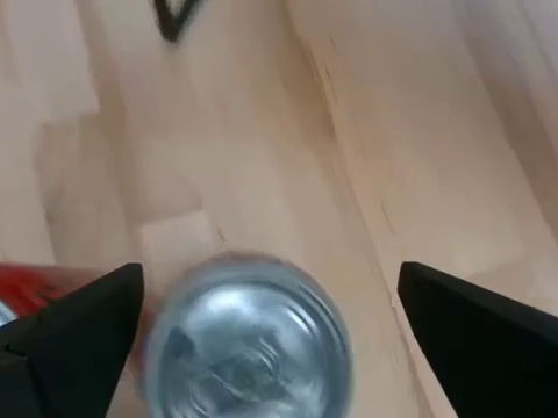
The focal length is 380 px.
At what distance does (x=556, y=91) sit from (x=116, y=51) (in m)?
0.299

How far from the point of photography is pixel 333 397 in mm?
100

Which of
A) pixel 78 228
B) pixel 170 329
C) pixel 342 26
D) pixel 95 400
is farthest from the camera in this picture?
pixel 342 26

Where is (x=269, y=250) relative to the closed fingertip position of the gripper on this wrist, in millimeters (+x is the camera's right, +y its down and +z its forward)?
(-5, 5, 117)

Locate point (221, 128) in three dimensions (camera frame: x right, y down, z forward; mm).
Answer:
(-37, -51, 238)

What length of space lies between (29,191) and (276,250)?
6.00 inches

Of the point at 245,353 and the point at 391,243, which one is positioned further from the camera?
the point at 391,243

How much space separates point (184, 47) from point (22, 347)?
23.1cm

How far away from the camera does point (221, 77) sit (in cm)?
24.5

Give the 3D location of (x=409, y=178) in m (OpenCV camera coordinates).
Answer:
(0.082, -0.020, 0.250)

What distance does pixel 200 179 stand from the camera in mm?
229

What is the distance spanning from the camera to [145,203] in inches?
8.69

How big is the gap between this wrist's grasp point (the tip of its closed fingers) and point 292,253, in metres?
0.119

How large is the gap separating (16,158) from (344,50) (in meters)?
0.223

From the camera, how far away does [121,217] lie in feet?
0.712

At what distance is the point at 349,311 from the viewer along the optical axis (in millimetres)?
226

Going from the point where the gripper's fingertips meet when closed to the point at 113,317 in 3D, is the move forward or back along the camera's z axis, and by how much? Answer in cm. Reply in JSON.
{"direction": "back", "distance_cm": 2.7}

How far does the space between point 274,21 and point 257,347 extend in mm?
230

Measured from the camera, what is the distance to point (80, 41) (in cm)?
23.6

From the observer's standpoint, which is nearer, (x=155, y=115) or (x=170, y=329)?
(x=170, y=329)

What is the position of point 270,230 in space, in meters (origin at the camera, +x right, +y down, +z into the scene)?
(-0.006, 0.013, 0.229)

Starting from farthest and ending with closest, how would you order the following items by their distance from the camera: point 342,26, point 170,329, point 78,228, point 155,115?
point 342,26, point 155,115, point 78,228, point 170,329

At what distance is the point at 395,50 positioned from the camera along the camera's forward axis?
26.7 cm

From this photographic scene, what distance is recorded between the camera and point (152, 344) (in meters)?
0.096

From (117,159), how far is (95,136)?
0.021 m

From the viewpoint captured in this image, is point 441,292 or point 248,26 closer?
point 441,292

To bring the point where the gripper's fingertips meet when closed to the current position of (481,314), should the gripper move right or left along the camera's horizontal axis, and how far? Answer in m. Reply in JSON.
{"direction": "right", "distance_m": 0.041}
